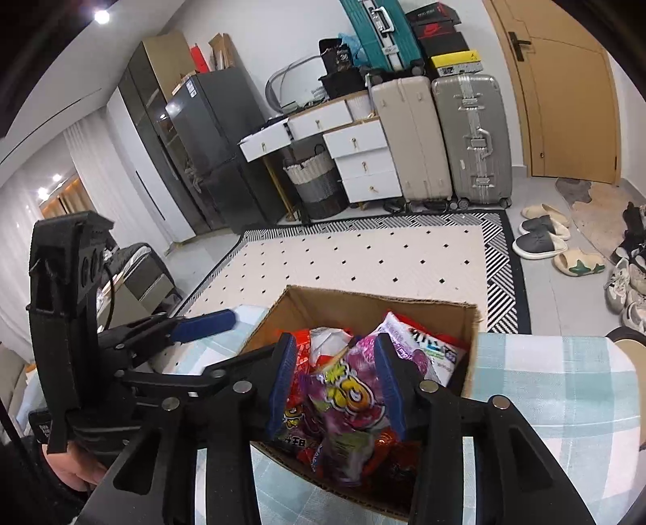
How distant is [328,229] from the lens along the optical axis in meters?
1.747

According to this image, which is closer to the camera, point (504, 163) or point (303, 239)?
point (504, 163)

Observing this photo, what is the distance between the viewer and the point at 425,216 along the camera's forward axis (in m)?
1.421

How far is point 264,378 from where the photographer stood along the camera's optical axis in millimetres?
84

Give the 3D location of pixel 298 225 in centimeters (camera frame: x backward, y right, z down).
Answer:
(-197.4, -29.1, -43.6)

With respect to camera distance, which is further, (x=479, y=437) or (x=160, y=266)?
(x=160, y=266)

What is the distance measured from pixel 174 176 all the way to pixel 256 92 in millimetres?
1377

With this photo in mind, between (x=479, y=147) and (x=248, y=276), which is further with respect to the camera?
(x=248, y=276)

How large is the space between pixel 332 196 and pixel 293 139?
540 mm

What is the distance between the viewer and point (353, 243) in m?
1.494

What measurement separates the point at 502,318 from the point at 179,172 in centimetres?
312.9

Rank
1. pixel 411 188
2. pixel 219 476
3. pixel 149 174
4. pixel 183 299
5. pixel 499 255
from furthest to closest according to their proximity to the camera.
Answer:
pixel 149 174, pixel 183 299, pixel 411 188, pixel 499 255, pixel 219 476

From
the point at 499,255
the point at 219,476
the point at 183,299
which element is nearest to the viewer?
the point at 219,476

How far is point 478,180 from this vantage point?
3.892 feet

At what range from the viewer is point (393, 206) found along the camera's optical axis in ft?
5.219

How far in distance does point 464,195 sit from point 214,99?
2.065 m

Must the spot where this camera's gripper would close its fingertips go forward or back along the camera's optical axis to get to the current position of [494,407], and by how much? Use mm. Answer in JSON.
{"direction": "back", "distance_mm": 66}

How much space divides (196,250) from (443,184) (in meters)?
2.718

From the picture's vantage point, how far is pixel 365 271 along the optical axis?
1.274m

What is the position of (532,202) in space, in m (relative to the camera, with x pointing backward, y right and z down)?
(-1.144, 1.247, -0.485)

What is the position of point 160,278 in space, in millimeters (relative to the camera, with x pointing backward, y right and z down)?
(-1688, -1438, -14)

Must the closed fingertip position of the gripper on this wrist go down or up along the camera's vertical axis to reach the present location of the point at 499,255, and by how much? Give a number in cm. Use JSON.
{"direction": "up", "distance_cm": 15.4}

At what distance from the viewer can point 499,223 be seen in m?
1.133

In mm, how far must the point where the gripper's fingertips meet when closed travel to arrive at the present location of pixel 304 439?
106

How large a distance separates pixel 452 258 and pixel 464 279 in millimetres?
155

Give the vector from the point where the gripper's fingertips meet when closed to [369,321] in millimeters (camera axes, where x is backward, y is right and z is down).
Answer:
(-126, 35, 7)

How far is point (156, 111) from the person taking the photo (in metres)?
1.676
